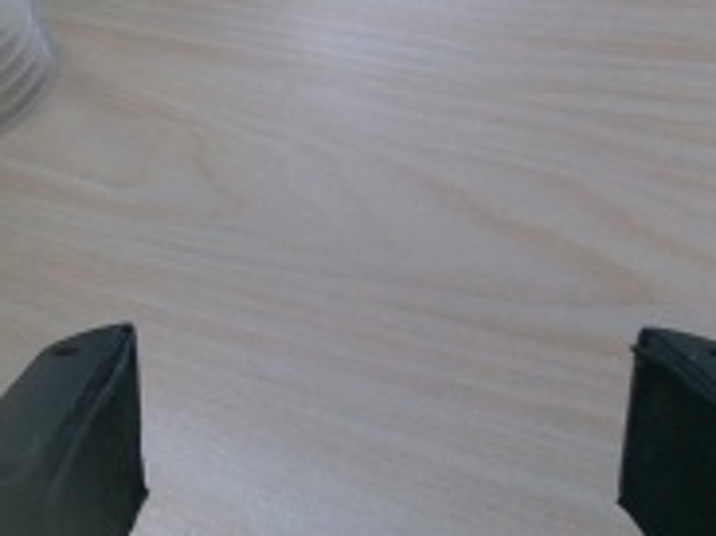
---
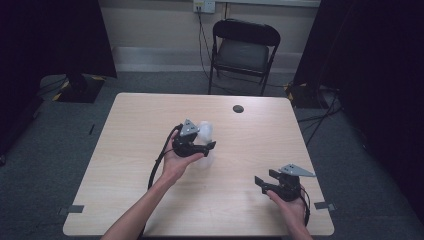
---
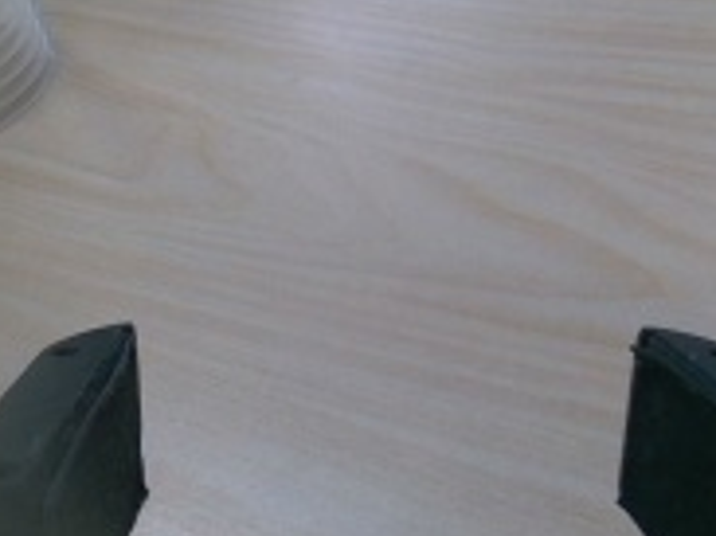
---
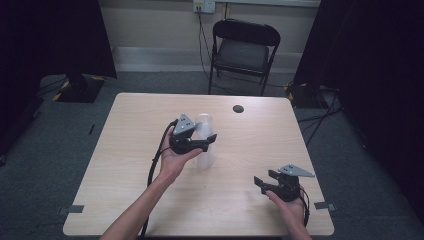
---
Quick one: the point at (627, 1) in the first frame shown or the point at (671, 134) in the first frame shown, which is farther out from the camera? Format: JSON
{"estimate": "point at (627, 1) in the first frame shown"}
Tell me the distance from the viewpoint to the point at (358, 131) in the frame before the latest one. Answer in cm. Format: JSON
{"estimate_cm": 21.6}
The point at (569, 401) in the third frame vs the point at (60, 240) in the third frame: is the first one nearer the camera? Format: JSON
{"estimate": true}
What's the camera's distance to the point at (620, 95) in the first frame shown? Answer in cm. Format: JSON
{"estimate_cm": 21.6}
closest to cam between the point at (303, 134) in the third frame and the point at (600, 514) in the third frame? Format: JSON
{"estimate": "point at (600, 514) in the third frame"}
